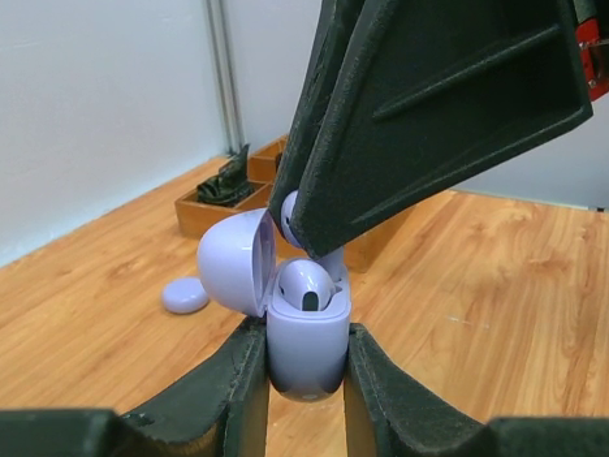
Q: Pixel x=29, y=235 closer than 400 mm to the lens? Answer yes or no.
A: No
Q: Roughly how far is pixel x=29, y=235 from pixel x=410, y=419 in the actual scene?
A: Approximately 734 mm
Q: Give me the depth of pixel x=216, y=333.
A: Approximately 482 mm
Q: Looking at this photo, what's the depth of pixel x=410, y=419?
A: Approximately 74 mm
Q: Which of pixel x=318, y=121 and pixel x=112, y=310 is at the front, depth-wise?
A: Pixel x=318, y=121
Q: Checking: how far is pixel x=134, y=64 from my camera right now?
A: Approximately 799 mm
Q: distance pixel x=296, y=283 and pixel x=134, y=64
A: Approximately 774 mm
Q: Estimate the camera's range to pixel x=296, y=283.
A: Approximately 119 mm
